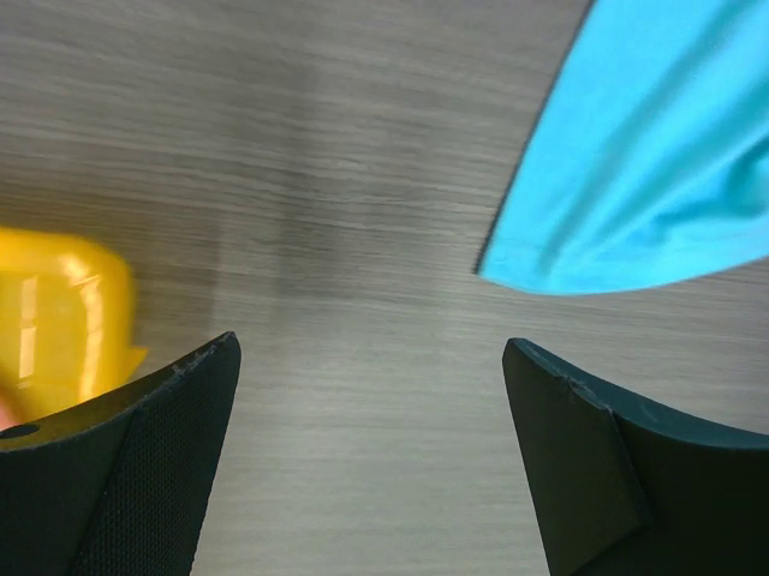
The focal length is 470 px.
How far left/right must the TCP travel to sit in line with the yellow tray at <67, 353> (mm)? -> My estimate is 127 millimeters left.
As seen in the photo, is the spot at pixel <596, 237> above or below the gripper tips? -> The spot at pixel <596, 237> appears above the gripper tips in the photo.
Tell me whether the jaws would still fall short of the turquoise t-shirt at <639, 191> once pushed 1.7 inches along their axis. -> Yes
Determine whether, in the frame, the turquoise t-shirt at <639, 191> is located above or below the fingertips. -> In the frame, the turquoise t-shirt at <639, 191> is above the fingertips.
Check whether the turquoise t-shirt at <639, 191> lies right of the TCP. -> Yes
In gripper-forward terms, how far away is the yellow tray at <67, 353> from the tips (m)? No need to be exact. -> 0.02 meters in the pointing direction.
